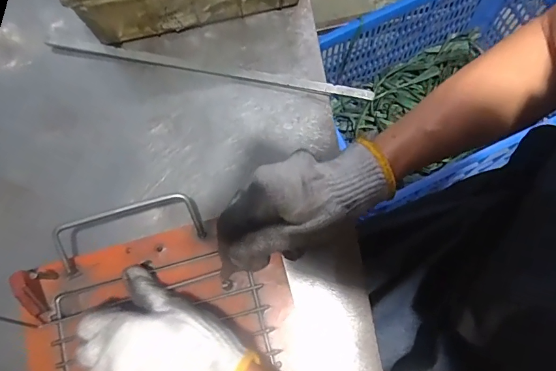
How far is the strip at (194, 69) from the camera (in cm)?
42.0
